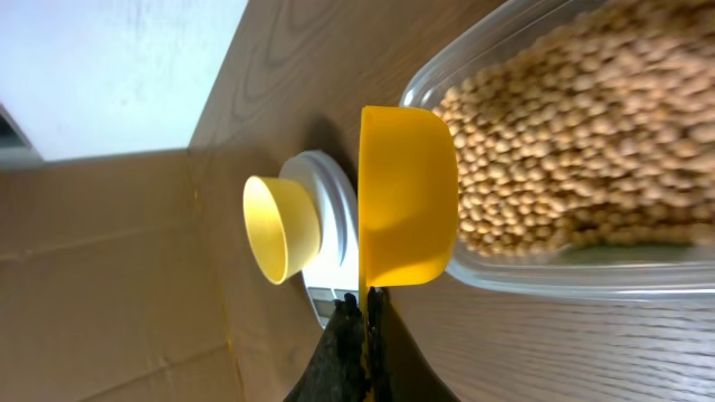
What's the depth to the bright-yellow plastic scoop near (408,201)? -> The bright-yellow plastic scoop near (408,201) sits about 10.6 cm away.
